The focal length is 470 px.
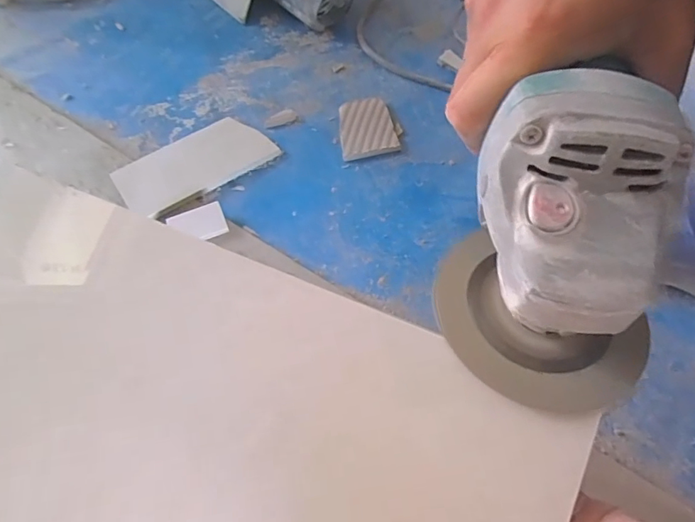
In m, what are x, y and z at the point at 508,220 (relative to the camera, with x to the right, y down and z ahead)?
(0.062, -0.016, 0.183)

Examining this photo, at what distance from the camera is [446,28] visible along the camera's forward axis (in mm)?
577

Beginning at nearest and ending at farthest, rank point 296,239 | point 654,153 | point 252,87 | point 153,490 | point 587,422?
point 654,153 < point 587,422 < point 153,490 < point 296,239 < point 252,87

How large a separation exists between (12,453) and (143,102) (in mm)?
415

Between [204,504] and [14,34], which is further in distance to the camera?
[14,34]

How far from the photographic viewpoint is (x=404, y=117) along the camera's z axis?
525 millimetres

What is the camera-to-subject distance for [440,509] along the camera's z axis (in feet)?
0.646

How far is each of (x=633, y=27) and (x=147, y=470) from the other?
0.930 ft

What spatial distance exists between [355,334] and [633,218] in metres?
0.123

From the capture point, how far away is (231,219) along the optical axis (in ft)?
1.544

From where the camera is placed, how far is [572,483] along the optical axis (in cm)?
18.9

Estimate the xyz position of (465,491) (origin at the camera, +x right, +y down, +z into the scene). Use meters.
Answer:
(0.049, 0.096, 0.196)

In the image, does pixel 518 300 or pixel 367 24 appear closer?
pixel 518 300

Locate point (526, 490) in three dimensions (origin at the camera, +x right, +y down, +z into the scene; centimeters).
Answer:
(7.3, 9.3, 19.1)

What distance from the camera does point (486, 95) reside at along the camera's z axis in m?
0.203

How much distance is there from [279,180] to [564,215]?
359 mm

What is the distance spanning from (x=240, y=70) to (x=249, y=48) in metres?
0.036

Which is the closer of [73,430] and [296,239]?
[73,430]

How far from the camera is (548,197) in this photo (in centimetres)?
17.8

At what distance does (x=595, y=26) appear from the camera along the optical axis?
0.610ft

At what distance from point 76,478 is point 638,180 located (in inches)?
10.74

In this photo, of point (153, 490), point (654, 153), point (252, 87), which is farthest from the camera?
point (252, 87)

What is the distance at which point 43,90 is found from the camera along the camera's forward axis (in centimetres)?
53.8
